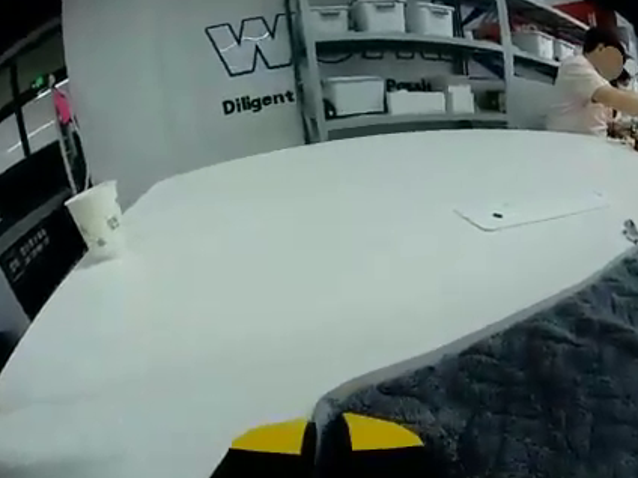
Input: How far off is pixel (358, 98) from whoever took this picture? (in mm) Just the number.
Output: 2016
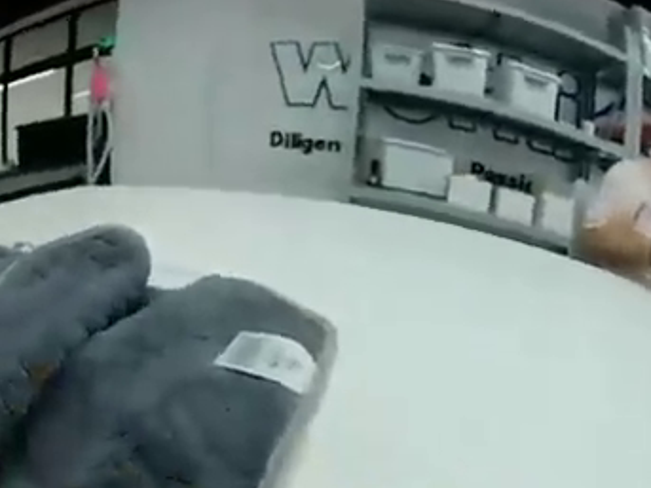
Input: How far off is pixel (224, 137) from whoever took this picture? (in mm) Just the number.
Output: 2590
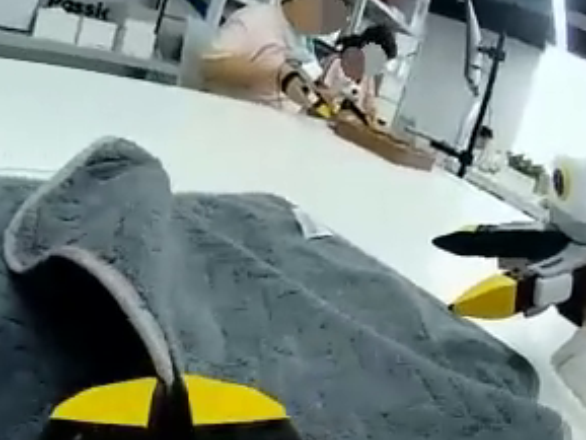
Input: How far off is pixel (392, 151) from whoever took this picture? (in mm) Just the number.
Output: 1247
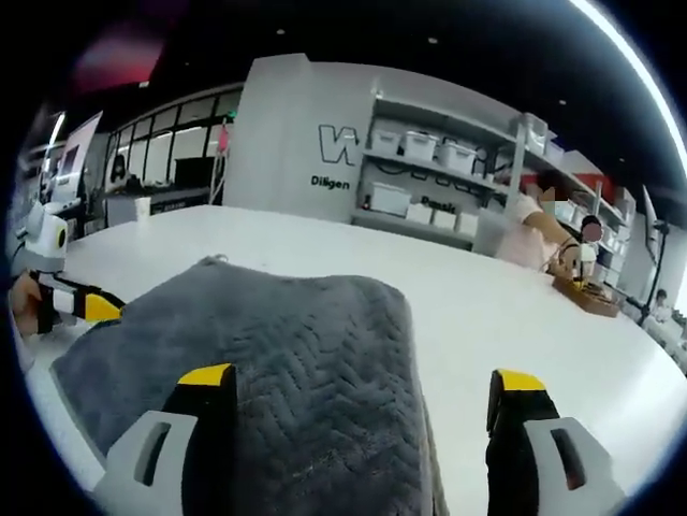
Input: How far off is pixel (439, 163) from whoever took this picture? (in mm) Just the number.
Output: 1903
